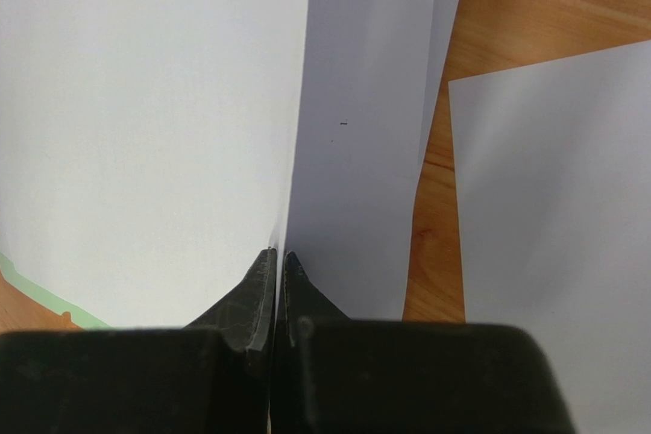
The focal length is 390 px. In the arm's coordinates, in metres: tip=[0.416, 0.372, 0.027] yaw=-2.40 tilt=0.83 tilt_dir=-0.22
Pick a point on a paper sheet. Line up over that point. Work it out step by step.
Paper sheet: at (560, 125)
Going straight down, the gripper lands at: (283, 255)
Offset right in the picture ≈ 0.084 m
Offset up in the picture ≈ 0.050 m
Picture right, in the arm's axes = (cos(yaw), sin(yaw)) = (cos(-2.40), sin(-2.40)) = (-0.737, -0.675)
Picture up, in the arm's axes = (-sin(yaw), cos(yaw)) = (0.675, -0.737)
Move = offset right * picture right + offset up * picture up = 0.084 * (-0.737, -0.675) + 0.050 * (0.675, -0.737) = (-0.028, -0.094) m
New position = tip + move = (0.416, 0.372) + (-0.028, -0.094) = (0.388, 0.278) m
Distance to move = sqrt((-0.028)^2 + (-0.094)^2) = 0.098 m
Already lined up (within 0.02 m)? 0.098 >= 0.02, so no
